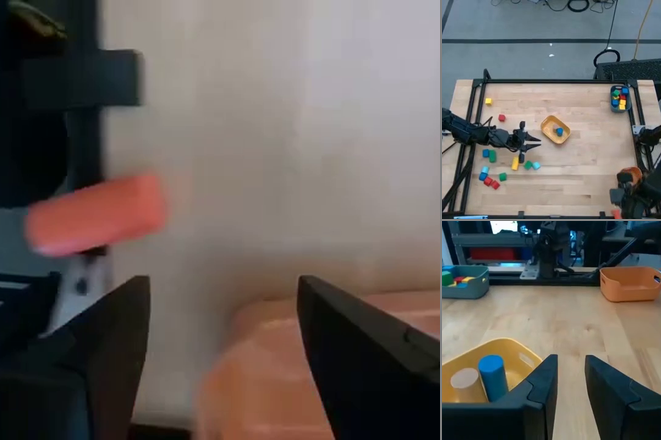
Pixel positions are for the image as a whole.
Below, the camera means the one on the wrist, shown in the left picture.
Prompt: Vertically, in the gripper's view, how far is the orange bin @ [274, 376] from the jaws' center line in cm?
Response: 9.5 centimetres down.

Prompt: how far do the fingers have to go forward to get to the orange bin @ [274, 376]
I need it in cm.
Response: 7.1 centimetres forward.

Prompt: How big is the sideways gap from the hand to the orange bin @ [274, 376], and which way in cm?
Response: Around 3.5 centimetres right.

